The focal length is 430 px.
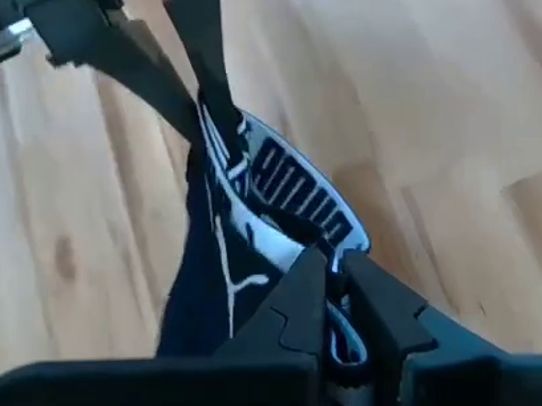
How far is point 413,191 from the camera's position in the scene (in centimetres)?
22.6

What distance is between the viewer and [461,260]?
8.39 inches

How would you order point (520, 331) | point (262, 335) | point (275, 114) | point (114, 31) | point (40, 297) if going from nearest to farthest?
point (262, 335) → point (114, 31) → point (520, 331) → point (275, 114) → point (40, 297)

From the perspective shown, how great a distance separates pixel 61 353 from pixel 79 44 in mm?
243

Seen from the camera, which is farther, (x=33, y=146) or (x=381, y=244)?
(x=33, y=146)

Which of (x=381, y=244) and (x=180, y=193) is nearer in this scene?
(x=381, y=244)

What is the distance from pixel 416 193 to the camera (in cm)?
22.6

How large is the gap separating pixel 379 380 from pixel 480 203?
0.170m

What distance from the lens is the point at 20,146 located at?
357 mm

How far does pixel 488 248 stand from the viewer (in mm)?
209

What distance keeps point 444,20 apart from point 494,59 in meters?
0.035

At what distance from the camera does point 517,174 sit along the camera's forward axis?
8.13 inches

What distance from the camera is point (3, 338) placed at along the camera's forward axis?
33.9 cm

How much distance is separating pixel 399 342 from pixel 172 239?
0.240m

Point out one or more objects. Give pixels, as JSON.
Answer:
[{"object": "waistband", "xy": [274, 244]}]

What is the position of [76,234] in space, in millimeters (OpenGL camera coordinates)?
(-141, -23, -321)

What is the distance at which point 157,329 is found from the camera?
283 millimetres

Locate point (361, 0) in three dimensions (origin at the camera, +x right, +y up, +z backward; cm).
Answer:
(5.4, 12.0, -25.1)
